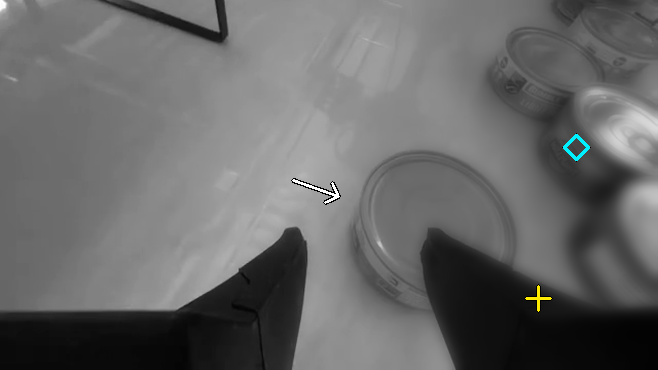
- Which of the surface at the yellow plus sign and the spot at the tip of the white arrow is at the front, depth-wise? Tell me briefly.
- Going with the surface at the yellow plus sign.
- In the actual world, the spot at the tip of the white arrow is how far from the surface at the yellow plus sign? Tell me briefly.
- Close to 157 millimeters.
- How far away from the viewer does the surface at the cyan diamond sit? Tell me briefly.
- Close to 227 millimeters.
